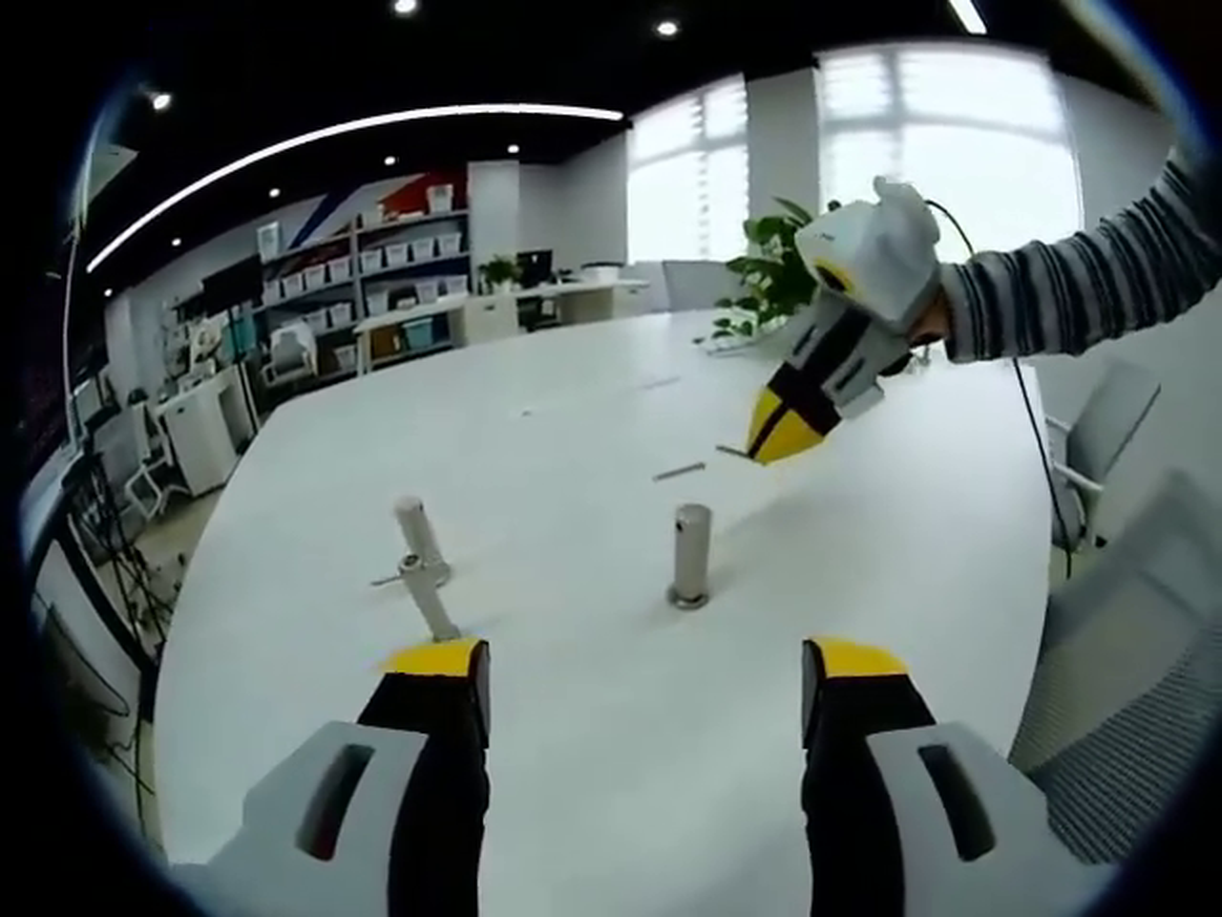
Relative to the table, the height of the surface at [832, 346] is 14 cm.
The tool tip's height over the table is 8 cm.
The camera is 19 cm above the table.
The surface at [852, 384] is 12 cm above the table.
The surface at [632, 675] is 0 cm above the table.
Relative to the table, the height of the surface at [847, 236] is 21 cm.
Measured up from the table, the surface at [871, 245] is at 21 cm.
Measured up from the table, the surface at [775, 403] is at 10 cm.
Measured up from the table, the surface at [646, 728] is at 0 cm.
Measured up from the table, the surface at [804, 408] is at 10 cm.
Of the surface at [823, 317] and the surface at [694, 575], the surface at [823, 317] is higher.
